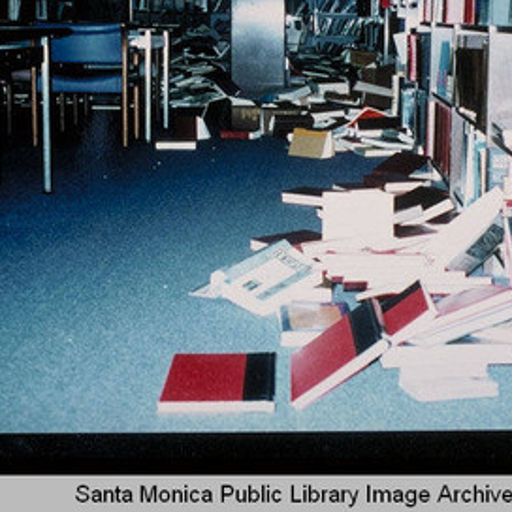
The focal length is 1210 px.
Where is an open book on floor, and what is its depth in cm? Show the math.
Location: (356, 343)
Edges: (292, 386), (426, 294)
Apparent size = √((426 − 292)² + (386 − 294)²) = 163 px
Actual size ≈ 34.3 cm
Distance from the camera = focal length × actual size ÷ apparent size = 1210 × 34.3 ÷ 163 = 254.6 cm
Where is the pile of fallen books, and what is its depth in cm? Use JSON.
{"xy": [390, 285], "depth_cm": 296.7}
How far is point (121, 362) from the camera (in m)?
2.640
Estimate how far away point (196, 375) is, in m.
2.509
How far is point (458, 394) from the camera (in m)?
2.475
